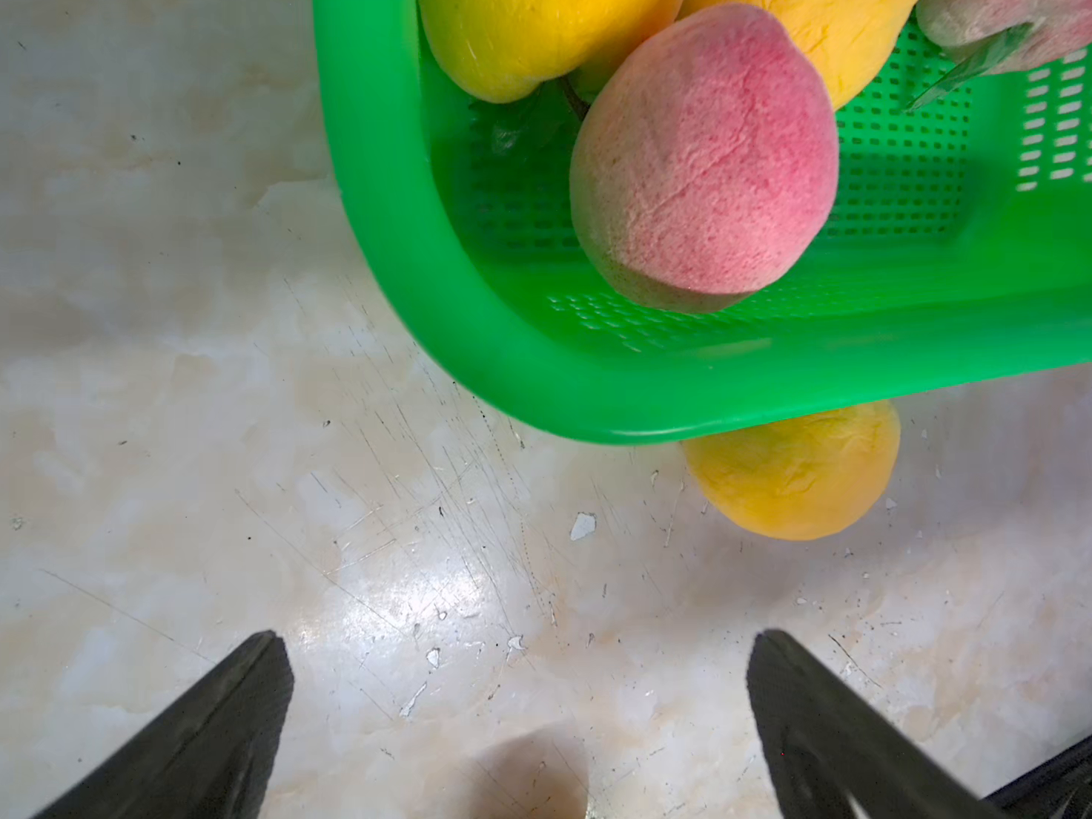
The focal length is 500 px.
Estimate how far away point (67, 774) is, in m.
0.166
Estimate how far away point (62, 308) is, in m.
0.149
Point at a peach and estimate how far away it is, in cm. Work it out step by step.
Pixel: (707, 144)
Edges: (625, 61), (785, 272)
Size in the image = sqrt((785 - 625)^2 + (272 - 61)^2) = 265 px
Real size ≈ 6.5 cm
Distance from the camera = focal length * real size / size in the image = 500 * 6.5 / 265 = 12.3 cm
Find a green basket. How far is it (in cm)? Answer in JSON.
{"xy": [1018, 242], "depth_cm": 25.9}
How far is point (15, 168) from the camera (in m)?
0.141
